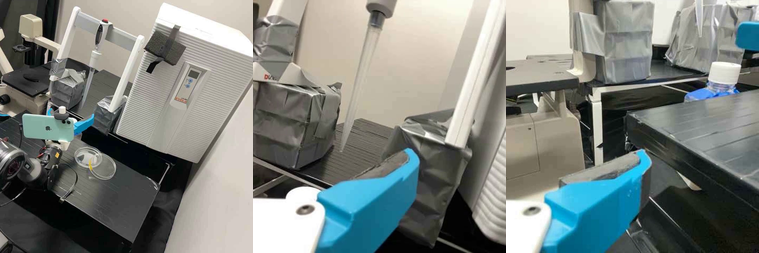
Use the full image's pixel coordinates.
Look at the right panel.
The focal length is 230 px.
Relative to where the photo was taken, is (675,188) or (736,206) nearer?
(736,206)

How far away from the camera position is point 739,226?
30.2cm

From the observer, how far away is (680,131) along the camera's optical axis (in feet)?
0.641

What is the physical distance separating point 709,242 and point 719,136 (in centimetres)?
15.8

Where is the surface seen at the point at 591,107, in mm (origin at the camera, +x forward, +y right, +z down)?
(346, -62, -29)

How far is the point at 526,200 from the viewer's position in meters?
0.311

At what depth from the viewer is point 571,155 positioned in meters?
0.329

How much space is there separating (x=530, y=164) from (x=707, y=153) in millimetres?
236

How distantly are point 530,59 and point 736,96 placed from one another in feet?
1.045

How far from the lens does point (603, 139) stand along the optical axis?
0.518m

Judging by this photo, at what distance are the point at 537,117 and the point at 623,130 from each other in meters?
0.286

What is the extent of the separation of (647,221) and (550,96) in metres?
0.221

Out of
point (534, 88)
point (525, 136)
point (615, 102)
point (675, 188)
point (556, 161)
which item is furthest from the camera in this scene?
point (615, 102)

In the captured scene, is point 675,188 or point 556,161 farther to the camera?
point 675,188

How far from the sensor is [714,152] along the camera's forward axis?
16.5cm

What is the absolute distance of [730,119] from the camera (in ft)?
0.736

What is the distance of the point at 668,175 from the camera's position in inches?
15.70

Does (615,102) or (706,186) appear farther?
(615,102)

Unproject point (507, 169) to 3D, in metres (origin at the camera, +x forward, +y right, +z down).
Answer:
(0.288, -0.160, 0.055)

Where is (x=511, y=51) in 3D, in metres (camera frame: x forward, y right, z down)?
(0.782, -0.419, -0.262)

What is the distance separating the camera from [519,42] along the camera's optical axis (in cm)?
78.4

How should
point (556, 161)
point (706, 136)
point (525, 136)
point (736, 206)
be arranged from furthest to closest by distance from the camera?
1. point (556, 161)
2. point (525, 136)
3. point (706, 136)
4. point (736, 206)

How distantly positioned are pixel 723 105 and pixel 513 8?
779 millimetres
